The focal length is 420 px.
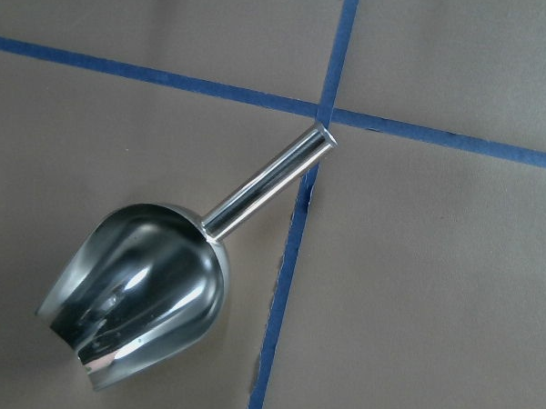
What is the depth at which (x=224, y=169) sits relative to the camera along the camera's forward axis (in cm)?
30.1

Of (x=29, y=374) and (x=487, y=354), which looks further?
(x=29, y=374)

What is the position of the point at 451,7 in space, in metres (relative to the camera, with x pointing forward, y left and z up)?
(0.288, -0.123, 0.135)

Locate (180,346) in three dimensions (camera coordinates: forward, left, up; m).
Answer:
(0.277, 0.061, -0.094)

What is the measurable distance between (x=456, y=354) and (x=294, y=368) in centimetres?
11.3

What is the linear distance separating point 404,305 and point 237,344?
0.121 metres

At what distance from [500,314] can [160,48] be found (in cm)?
30.4

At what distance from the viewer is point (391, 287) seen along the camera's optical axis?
0.293 metres

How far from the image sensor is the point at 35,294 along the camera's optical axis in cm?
31.3

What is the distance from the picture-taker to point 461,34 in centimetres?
28.8

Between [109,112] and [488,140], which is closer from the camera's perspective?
[488,140]

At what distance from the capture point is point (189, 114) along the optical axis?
303 millimetres

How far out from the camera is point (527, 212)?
28.5 cm

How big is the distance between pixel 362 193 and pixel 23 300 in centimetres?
26.2

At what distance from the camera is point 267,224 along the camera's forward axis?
29.9cm

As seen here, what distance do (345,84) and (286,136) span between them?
55mm

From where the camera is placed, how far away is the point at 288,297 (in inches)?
11.74

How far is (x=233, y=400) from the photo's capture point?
30.1cm

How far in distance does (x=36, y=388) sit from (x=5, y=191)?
0.489 ft

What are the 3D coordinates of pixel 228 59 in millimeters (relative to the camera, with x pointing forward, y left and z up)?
(301, 31, 104)
